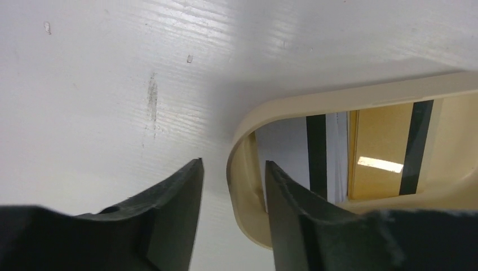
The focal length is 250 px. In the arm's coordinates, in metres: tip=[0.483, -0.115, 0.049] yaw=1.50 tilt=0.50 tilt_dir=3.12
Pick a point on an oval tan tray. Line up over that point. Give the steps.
Oval tan tray: pixel (349, 92)
Going straight down, the gripper lands at: (234, 164)
Gap right in the picture ~ 0.074 m
Gap up in the picture ~ 0.038 m
Picture right, in the arm's axes = (cos(yaw), sin(yaw)) = (cos(1.50), sin(1.50)) = (0.071, 0.997)
Picture up, in the arm's axes = (-sin(yaw), cos(yaw)) = (-0.997, 0.071)
Move = gap right * picture right + gap up * picture up = 0.074 * (0.071, 0.997) + 0.038 * (-0.997, 0.071) = (-0.033, 0.076) m
Goal = tip + move = (0.483, -0.115) + (-0.033, 0.076) = (0.450, -0.039) m
Distance to move = sqrt((-0.033)**2 + 0.076**2) = 0.083 m
Already lined up (within 0.02 m)? 0.083 >= 0.02, so no
